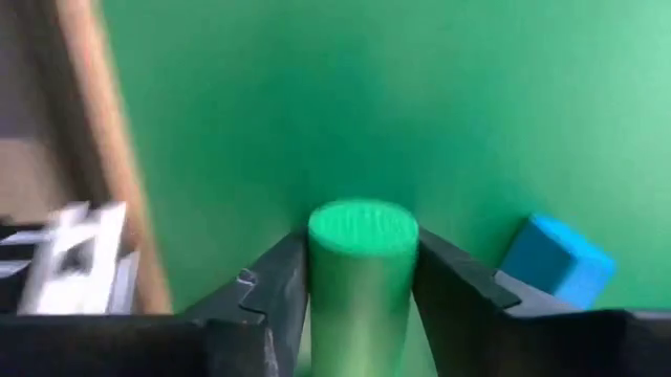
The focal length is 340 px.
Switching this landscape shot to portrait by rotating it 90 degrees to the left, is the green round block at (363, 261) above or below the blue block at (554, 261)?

below

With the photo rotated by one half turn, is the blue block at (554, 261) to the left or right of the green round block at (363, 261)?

left

